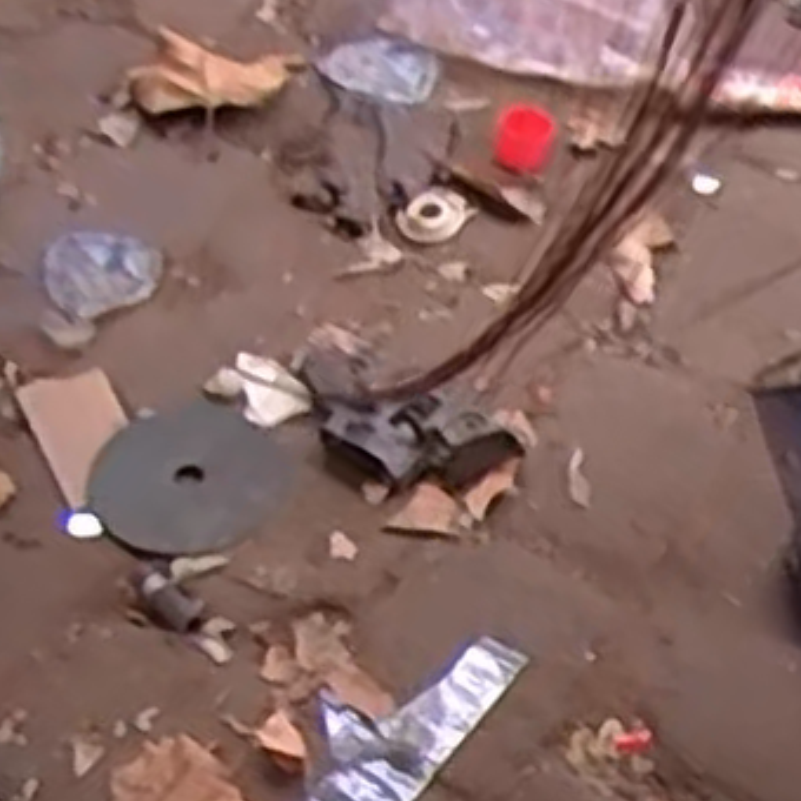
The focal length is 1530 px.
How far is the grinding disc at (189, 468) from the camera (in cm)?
80.0
